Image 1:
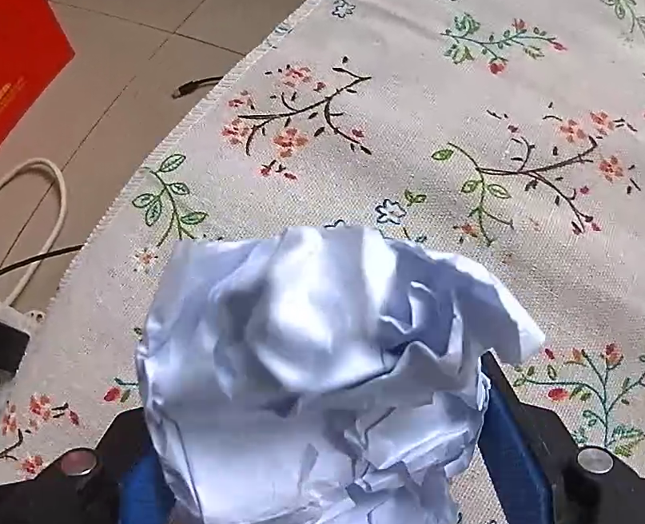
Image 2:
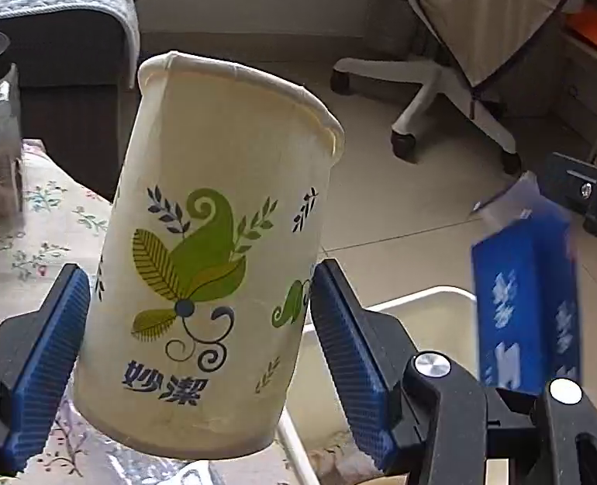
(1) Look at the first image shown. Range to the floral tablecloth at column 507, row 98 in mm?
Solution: 165 mm
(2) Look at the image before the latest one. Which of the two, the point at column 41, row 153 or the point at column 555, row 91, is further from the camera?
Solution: The point at column 41, row 153
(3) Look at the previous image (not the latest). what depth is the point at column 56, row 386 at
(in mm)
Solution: 133 mm
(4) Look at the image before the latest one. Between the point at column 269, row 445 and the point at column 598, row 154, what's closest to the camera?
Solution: The point at column 269, row 445
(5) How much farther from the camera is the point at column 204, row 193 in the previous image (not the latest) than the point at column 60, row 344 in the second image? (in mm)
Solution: 69 mm
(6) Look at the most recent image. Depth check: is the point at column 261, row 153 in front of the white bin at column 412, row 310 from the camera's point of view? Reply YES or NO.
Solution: YES
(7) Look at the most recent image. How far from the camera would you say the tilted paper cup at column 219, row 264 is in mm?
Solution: 86 mm
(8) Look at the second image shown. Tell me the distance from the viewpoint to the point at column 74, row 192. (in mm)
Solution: 423 mm
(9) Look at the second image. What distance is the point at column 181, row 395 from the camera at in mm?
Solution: 88 mm
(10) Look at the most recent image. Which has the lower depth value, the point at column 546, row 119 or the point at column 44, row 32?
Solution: The point at column 44, row 32
